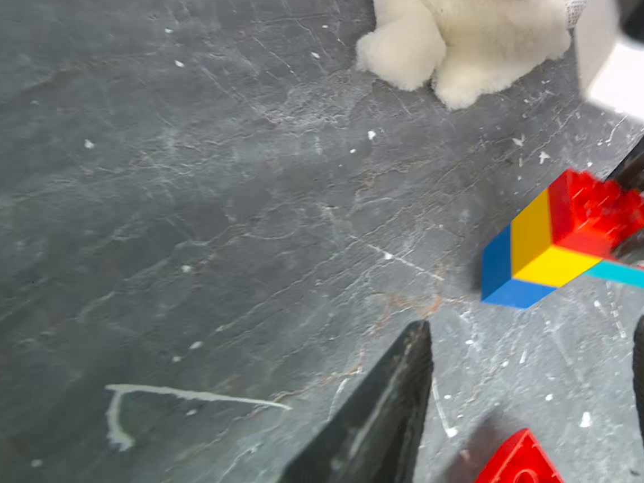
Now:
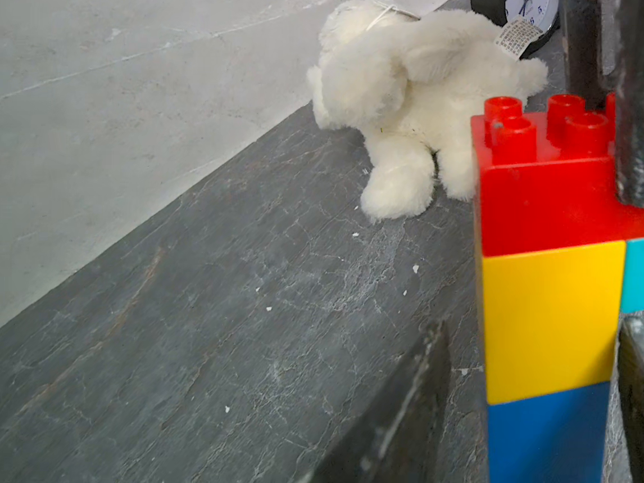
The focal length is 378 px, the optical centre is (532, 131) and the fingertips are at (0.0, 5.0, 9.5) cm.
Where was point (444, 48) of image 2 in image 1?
out of view
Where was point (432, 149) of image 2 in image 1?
[445, 40]
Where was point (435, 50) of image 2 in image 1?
out of view
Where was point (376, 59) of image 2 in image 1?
out of view
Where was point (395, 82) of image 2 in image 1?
out of view
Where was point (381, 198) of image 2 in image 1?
[389, 57]
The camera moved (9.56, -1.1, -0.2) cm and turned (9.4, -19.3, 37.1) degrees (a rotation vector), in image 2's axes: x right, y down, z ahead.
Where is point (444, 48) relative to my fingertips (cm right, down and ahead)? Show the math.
Match in image 1: out of view, so can't triangulate
Depth ≈ 25.1 cm
Right of the camera ≈ -5.8 cm
Down from the camera ≈ -5.1 cm
Offset = (right, down, depth) − fingertips = (-5.8, -5.1, 25.1) − (0.0, 5.0, 9.5) = (-5.8, -10.1, 15.6) cm
If I closed now, would that point be between the fingertips? no
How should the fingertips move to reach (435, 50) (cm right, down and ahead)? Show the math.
Match in image 1: out of view, so can't triangulate
Depth ≈ 24.9 cm
Right of the camera ≈ -6.4 cm
Down from the camera ≈ -5.0 cm
Offset = (right, down, depth) − fingertips = (-6.4, -5.0, 24.9) − (0.0, 5.0, 9.5) = (-6.4, -10.0, 15.4) cm
If I closed now, would that point be between the fingertips? no
